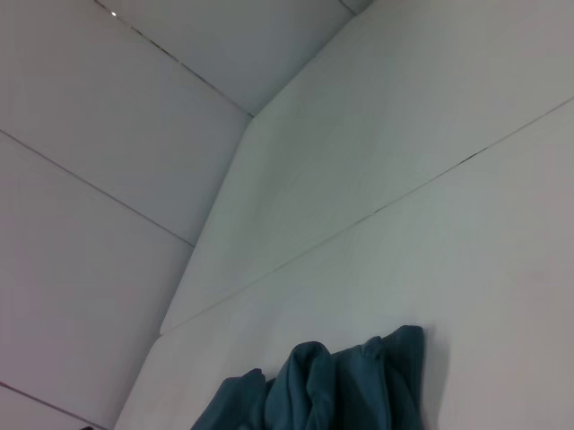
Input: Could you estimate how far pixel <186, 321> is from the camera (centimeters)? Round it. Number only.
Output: 90
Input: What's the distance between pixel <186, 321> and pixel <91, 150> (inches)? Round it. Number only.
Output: 15
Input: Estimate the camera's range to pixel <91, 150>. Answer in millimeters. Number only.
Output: 1046
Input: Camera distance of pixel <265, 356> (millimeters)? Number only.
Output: 592
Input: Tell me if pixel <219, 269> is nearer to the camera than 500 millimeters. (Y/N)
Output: N
